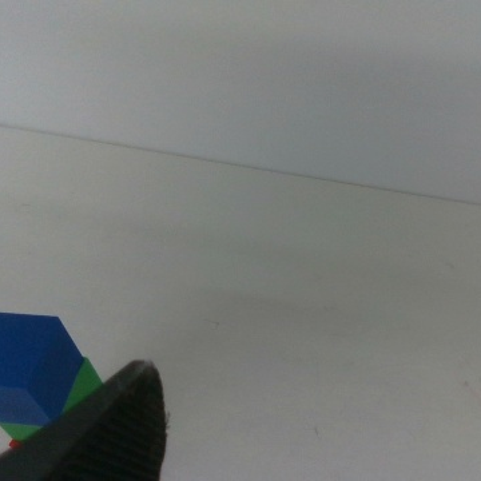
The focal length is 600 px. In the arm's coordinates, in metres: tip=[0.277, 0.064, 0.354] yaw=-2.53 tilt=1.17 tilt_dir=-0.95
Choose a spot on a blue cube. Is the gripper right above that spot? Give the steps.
Blue cube: pixel (12, 368)
Spot straight below the gripper: below the image
Offset right in the image ≈ -0.199 m
Offset up in the image ≈ 0.153 m
Image right, in the arm's axes = (cos(yaw), sin(yaw)) = (cos(-2.53), sin(-2.53)) = (-0.819, -0.574)
Image up, in the arm's axes = (-sin(yaw), cos(yaw)) = (0.574, -0.819)
Move = offset right × image right + offset up × image up = -0.199 × (-0.819, -0.574) + 0.153 × (0.574, -0.819) = (0.251, -0.011) m
New position = tip + move = (0.277, 0.064) + (0.251, -0.011) = (0.528, 0.053) m
Distance to move = √(0.251² + (-0.011)²) = 0.251 m
Lined up (within 0.02 m)? 0.251 ≥ 0.02, so no
